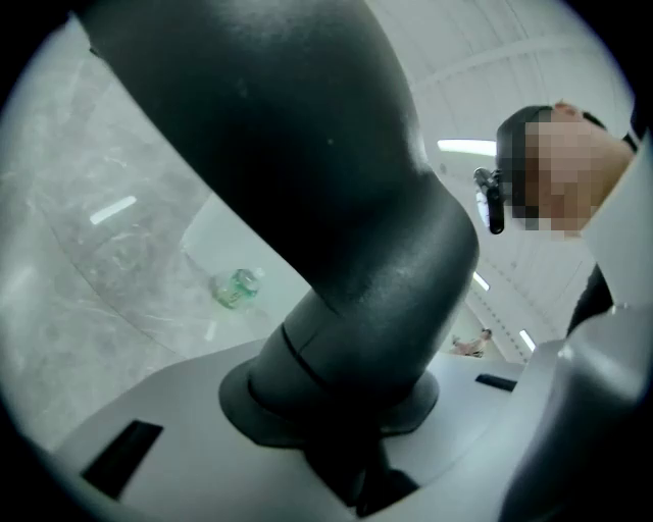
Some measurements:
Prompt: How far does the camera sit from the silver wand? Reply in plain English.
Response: The camera can't see the silver wand from here.

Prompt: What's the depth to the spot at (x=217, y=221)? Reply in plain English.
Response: The spot at (x=217, y=221) has a depth from the camera of 40.2 cm.

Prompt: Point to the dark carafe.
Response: No dark carafe in view, so I can't say.

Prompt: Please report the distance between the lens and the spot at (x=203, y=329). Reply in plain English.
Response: Seen from the camera, the spot at (x=203, y=329) lies at a depth of 36.7 cm.

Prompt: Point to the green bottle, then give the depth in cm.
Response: (x=236, y=290), 43.3 cm

